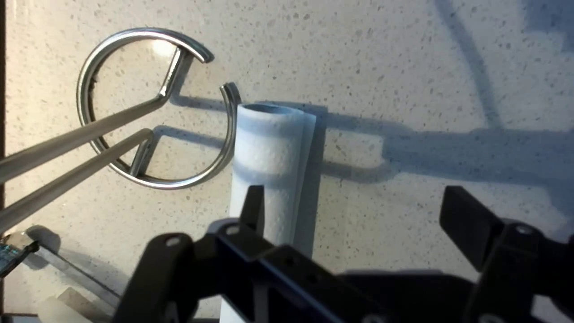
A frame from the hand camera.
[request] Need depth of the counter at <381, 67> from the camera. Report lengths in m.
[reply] Approximately 0.263 m
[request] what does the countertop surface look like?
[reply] It's pale with small speckles all over.
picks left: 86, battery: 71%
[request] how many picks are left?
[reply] There are 86 picks left.
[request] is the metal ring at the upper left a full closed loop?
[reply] No, the ring has gaps in it.
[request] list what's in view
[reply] rolled white paper towel, metal ring-ended tool, black gripper parts, speckled countertop
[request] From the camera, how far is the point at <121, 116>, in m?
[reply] Approximately 0.209 m
